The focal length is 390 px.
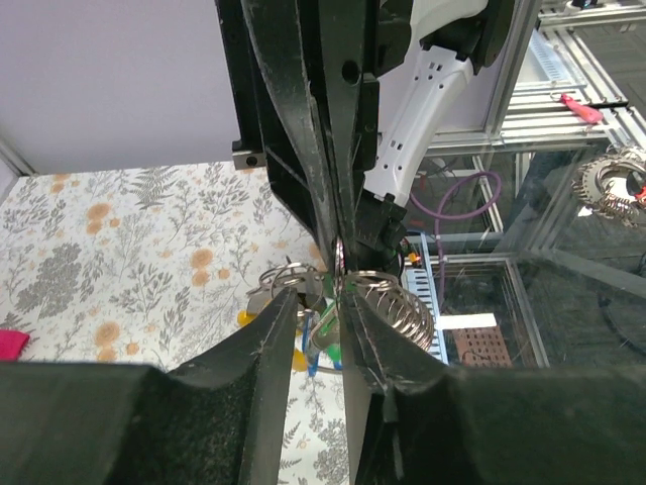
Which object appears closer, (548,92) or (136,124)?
(136,124)

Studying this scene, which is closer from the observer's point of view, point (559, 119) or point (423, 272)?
point (423, 272)

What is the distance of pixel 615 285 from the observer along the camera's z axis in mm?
564

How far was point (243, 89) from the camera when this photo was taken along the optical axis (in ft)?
0.604

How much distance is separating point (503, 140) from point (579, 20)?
53.9cm

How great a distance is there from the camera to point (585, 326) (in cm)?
53.3

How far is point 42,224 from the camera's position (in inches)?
29.57

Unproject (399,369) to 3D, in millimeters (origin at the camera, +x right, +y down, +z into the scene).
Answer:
(14, 23, 75)

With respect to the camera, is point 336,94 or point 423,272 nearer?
point 336,94

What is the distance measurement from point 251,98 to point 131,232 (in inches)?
24.25

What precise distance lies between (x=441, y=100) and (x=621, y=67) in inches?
28.34

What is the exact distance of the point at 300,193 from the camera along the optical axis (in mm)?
194

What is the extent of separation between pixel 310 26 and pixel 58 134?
2.883 feet

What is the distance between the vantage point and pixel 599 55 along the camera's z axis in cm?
93.1

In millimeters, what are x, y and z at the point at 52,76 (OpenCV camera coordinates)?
(-505, -318, 718)

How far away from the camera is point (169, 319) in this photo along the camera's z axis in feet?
1.968

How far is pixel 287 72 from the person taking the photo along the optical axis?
15.6cm
